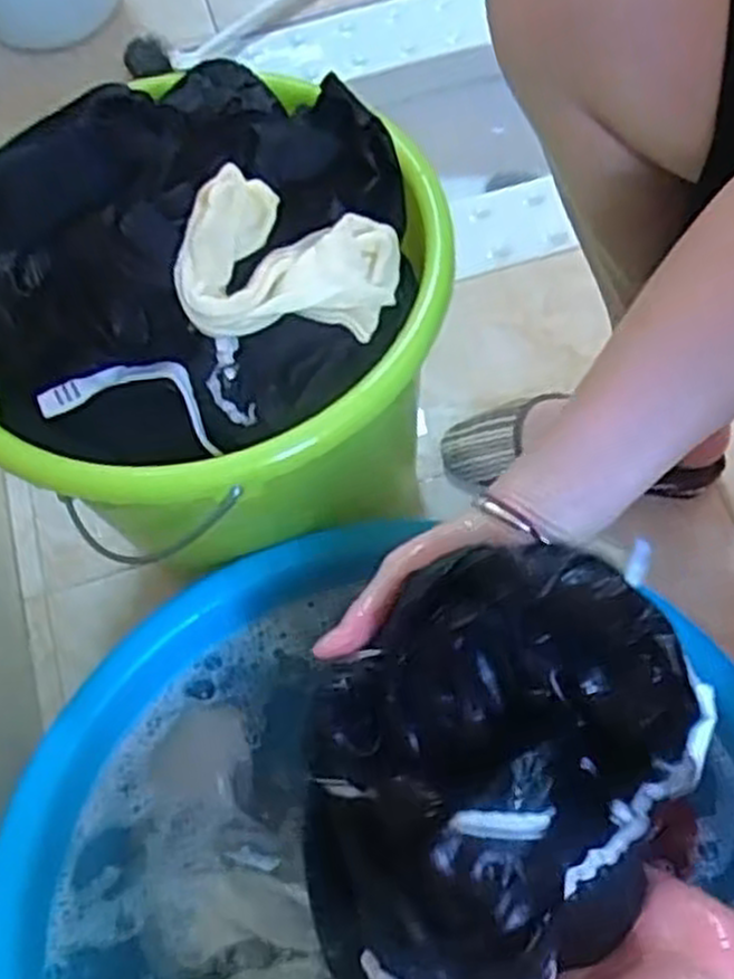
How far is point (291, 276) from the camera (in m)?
0.454
